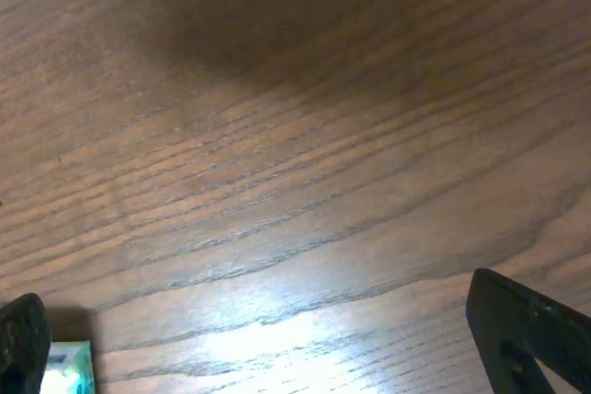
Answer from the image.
alignment move for the green packet near (69, 369)?
(1) left: 0.077 metres, up: 0.083 metres
(2) left: 0.077 metres, down: 0.083 metres
(3) right: 0.077 metres, up: 0.083 metres
(4) right: 0.077 metres, down: 0.083 metres
-> 2
Robot, how far forward along the approach axis is the green packet near (69, 369) from your fingertips?
(1) 0.036 metres
(2) 0.054 metres
-> 2
